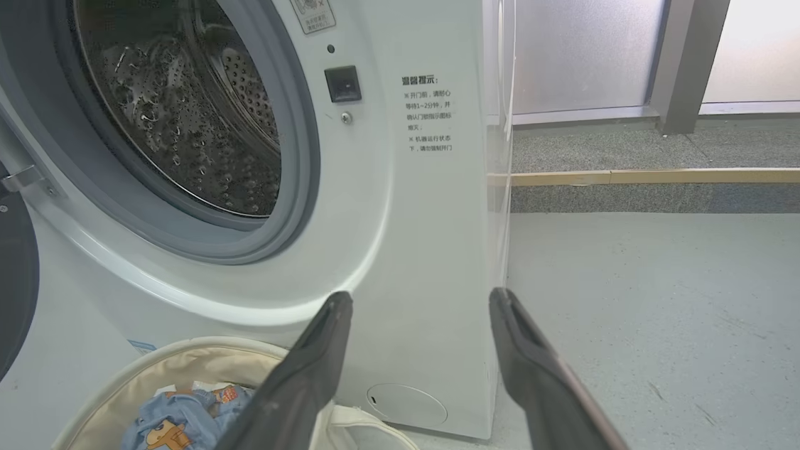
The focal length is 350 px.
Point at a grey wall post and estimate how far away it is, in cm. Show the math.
Position in the image: (685, 60)
Opposite edges: (658, 55), (711, 69)
Size in pixels = sqrt((711 - 658)^2 + (69 - 55)^2) = 55 px
Physical size ≈ 14.6 cm
Depth = focal length * physical size / size in pixels = 350 * 14.6 / 55 = 92.9 cm
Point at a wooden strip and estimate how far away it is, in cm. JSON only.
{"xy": [678, 178], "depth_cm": 83.8}
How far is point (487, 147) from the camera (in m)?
0.233
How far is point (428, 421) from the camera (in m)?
0.470
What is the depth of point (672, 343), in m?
0.602
